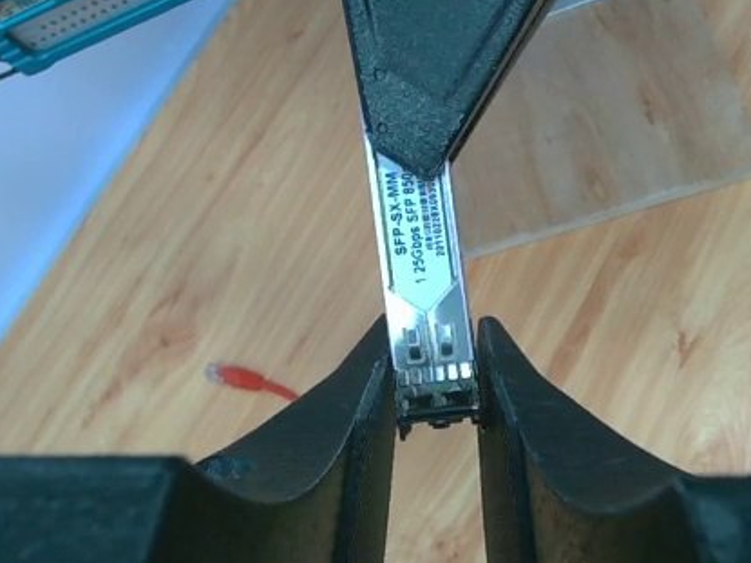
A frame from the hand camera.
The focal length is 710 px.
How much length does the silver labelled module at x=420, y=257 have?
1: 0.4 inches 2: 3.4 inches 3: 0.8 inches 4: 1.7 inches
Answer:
4: 1.7 inches
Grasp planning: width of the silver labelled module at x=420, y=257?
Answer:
0.5 inches
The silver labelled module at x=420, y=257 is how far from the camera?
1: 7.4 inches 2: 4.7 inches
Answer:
2: 4.7 inches
